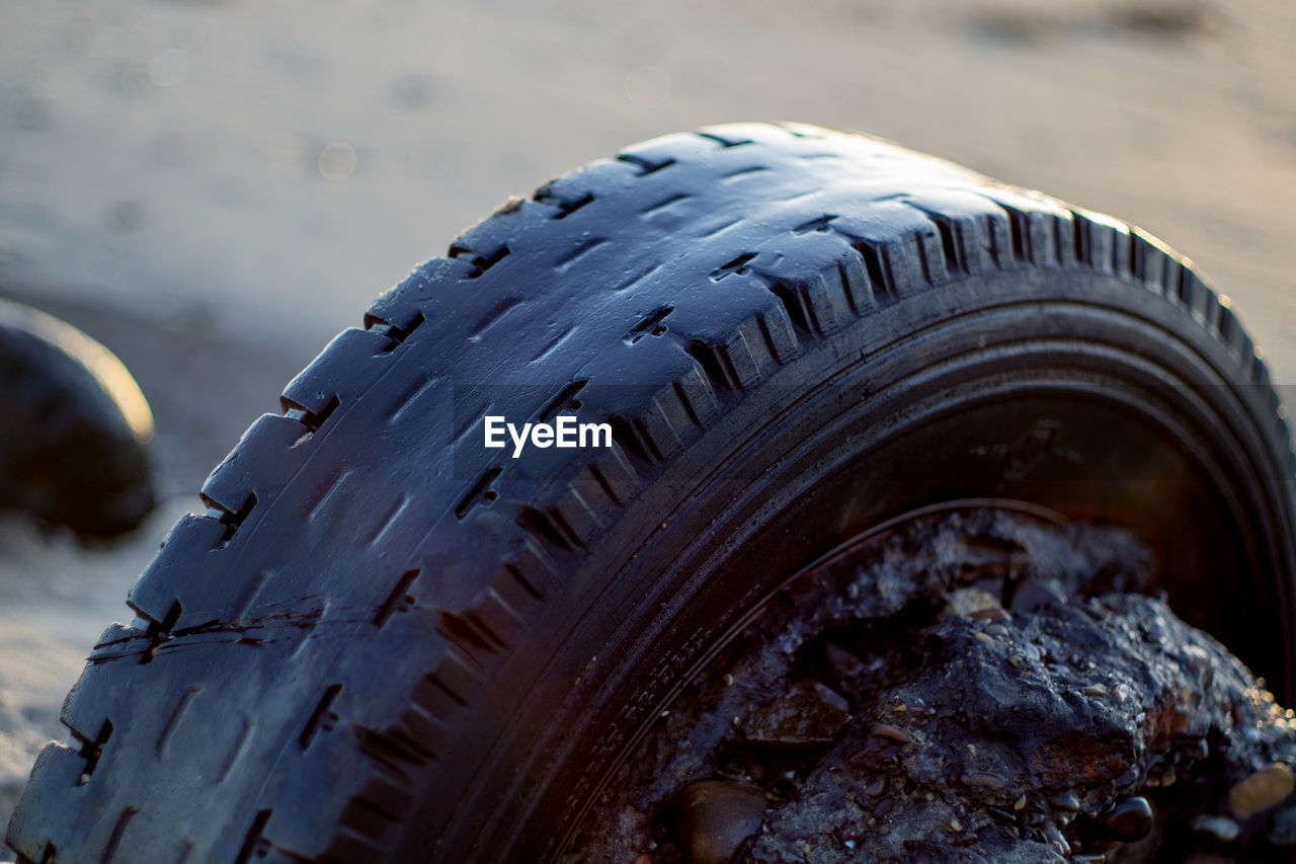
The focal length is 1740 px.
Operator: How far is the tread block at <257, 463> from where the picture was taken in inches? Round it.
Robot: Looks like 30 inches.
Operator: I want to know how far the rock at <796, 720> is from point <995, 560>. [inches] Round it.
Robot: About 7 inches apart.
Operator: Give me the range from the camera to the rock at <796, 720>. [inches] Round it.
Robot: It's 31 inches away.
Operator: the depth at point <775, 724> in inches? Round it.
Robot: Looks like 31 inches.
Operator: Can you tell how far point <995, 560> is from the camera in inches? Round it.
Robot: It's 36 inches away.
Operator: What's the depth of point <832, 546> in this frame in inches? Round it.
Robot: It's roughly 32 inches from the lens.
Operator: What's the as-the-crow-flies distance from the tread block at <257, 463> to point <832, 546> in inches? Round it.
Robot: I'd say 11 inches.
